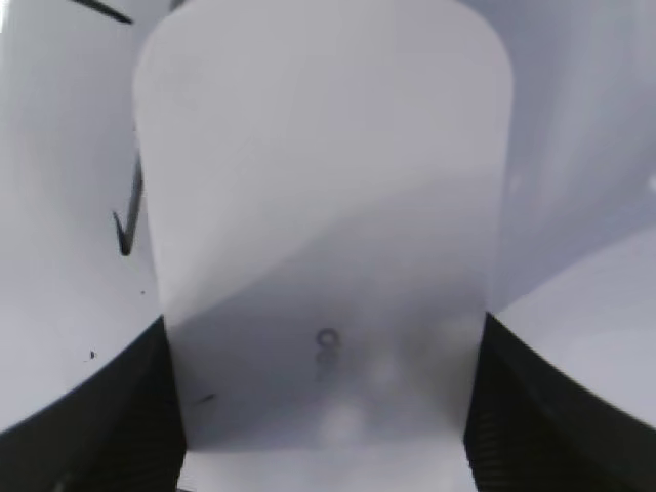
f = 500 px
1. Depth reading at the eraser @ (323,205)? Answer in cm.
Depth: 8.7 centimeters.
2. Depth reading at the spot at (601,157)? Answer in cm.
Depth: 11.6 centimeters.
3. Depth reading at the spot at (354,28)? Answer in cm.
Depth: 7.7 centimeters.
4. Depth reading at the spot at (337,321)? Answer in cm.
Depth: 9.5 centimeters.
5. Depth reading at the spot at (466,209)? Answer in cm.
Depth: 8.8 centimeters.
